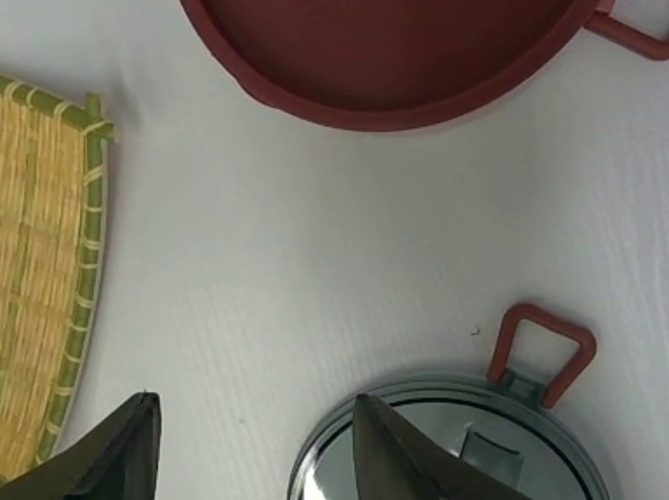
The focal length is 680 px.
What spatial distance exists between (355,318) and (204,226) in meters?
0.081

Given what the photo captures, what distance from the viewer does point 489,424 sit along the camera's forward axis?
287 millimetres

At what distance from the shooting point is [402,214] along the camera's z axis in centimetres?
29.7

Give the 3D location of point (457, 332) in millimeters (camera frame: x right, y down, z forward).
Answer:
(53, 36, 299)

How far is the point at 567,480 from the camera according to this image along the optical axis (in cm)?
28.4

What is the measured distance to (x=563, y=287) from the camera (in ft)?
0.947

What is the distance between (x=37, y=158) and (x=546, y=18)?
22.6 cm

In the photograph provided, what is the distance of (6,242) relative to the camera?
32.7 centimetres

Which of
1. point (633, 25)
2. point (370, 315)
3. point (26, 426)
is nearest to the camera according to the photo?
point (633, 25)

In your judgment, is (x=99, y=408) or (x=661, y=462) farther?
(x=99, y=408)

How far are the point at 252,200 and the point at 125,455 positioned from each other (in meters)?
0.208

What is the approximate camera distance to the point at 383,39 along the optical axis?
0.227 meters

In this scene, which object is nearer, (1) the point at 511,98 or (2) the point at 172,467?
(1) the point at 511,98

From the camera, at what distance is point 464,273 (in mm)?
295

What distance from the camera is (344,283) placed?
0.305m

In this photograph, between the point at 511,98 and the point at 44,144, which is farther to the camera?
the point at 44,144

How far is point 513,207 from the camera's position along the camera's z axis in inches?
11.35

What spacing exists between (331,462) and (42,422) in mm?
151

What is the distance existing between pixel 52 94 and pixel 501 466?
254 mm

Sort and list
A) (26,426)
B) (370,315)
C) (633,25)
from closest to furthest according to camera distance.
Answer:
1. (633,25)
2. (370,315)
3. (26,426)

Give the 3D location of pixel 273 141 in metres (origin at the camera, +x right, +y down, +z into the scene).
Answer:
(-0.027, -0.047, 0.302)

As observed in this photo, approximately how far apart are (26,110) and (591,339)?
268 mm

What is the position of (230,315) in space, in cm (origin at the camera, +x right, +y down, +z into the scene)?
(-4.9, 3.1, 31.6)
